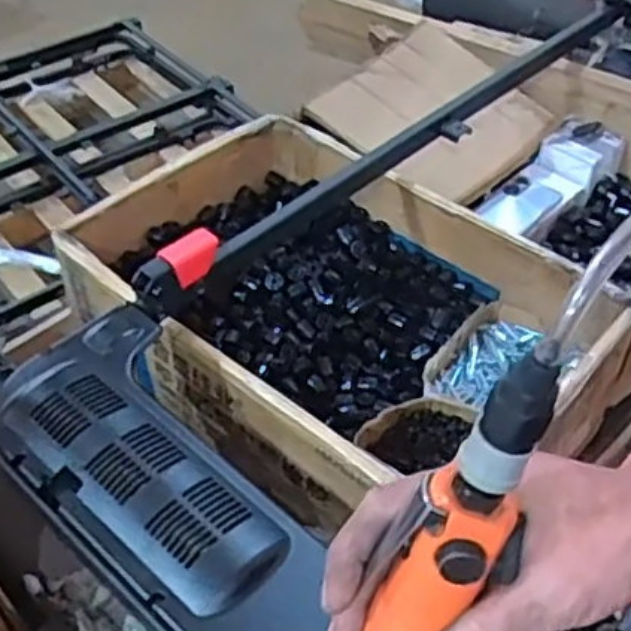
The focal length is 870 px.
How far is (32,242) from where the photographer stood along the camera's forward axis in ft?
7.322

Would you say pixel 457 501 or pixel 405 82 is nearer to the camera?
pixel 457 501

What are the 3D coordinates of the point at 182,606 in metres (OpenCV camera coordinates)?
(-0.086, 0.189, 0.566)

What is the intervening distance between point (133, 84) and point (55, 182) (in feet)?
2.206

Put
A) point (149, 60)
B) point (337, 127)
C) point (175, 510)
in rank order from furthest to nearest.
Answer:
point (149, 60), point (337, 127), point (175, 510)

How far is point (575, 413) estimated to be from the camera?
85.0cm

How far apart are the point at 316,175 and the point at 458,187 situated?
233 mm

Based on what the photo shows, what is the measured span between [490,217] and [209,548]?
67.8 cm

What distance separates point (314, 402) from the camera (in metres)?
0.922

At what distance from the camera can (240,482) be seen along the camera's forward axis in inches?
24.87

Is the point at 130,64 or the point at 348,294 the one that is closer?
the point at 348,294

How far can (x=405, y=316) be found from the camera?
1.008 m

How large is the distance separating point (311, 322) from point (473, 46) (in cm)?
57.0

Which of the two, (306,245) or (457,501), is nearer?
(457,501)

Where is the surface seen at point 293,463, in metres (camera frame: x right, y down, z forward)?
(-0.020, 0.133, 0.785)

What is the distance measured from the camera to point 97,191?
7.154 ft

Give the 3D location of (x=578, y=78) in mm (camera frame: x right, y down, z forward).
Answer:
(361, -326, 1201)

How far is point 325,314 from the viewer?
1001 mm

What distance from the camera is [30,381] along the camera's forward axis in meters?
0.706

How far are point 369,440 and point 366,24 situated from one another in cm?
80.3

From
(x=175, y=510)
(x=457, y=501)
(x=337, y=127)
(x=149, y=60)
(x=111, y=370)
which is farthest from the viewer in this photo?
(x=149, y=60)

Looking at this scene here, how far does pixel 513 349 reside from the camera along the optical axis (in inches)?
38.04

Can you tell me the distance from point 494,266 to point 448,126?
0.605ft
